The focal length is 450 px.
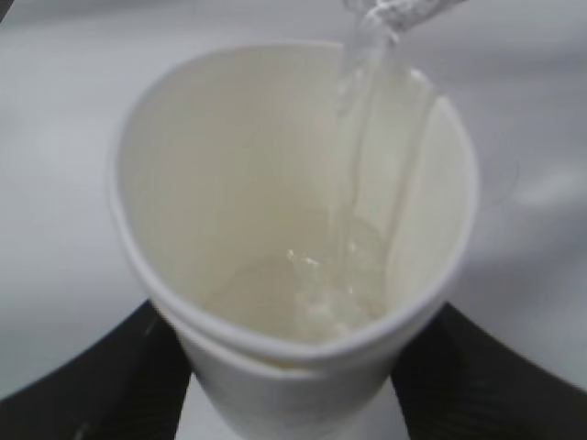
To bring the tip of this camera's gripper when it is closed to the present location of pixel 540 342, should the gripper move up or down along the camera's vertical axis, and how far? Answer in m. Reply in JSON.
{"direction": "down", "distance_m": 0.029}

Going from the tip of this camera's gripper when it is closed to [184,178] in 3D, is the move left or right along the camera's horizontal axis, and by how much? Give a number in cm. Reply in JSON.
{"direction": "left", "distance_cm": 2.6}

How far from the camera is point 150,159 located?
97 millimetres

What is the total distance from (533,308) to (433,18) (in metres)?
0.23

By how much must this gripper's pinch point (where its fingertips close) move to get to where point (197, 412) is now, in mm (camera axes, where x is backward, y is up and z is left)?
(-55, -56, 37)

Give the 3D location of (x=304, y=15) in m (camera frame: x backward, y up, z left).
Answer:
(-0.367, 0.153, -0.007)

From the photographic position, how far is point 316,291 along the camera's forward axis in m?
0.15

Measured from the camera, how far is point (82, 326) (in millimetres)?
206

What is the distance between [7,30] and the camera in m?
0.41

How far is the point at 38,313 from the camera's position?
0.21 meters

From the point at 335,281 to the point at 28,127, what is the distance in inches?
10.33

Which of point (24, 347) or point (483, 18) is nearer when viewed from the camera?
point (24, 347)

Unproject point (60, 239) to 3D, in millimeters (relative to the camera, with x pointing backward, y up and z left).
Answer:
(-242, -19, 125)

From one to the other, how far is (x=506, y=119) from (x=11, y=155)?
307 mm

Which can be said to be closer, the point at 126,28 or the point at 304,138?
the point at 304,138

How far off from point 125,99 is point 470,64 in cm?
23.8

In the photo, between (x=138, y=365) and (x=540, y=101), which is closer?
(x=138, y=365)

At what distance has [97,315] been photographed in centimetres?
20.9

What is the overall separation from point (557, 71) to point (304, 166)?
23.5 cm

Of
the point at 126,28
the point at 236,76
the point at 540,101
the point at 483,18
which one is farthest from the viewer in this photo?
the point at 126,28

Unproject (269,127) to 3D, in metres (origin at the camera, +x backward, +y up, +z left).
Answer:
(-0.119, 0.020, 0.007)

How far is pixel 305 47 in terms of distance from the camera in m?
0.10

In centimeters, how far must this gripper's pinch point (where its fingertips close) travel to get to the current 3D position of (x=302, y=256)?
3.6

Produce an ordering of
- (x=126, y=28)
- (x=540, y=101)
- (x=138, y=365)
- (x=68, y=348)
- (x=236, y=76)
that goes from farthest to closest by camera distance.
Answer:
1. (x=126, y=28)
2. (x=540, y=101)
3. (x=68, y=348)
4. (x=236, y=76)
5. (x=138, y=365)

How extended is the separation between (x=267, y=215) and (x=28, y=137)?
0.24 metres

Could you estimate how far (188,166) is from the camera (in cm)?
11.0

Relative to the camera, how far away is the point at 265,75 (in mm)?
108
